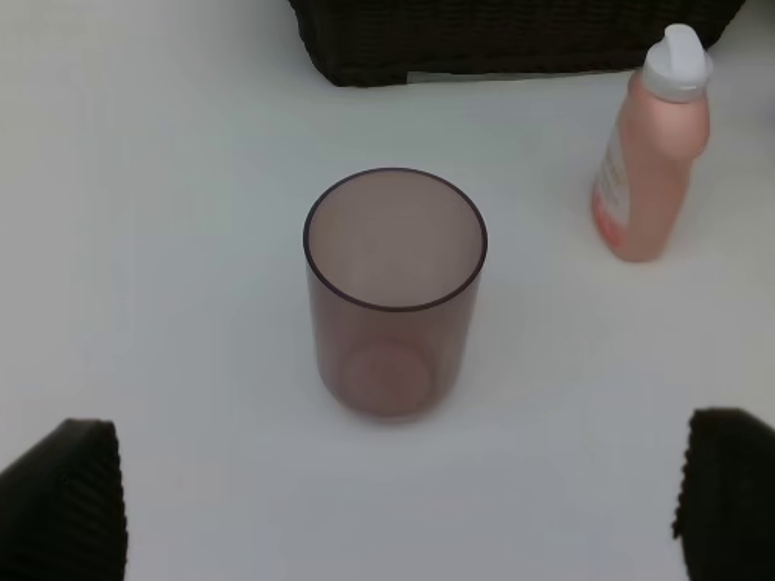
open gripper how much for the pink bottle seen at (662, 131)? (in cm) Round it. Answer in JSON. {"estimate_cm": 4}
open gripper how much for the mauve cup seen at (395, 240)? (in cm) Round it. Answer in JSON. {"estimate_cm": 6}
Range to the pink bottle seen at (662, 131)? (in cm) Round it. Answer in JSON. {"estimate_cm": 41}
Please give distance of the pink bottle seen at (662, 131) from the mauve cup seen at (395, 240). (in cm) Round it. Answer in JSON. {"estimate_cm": 13}
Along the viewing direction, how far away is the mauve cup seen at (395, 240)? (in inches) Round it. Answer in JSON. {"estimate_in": 16}
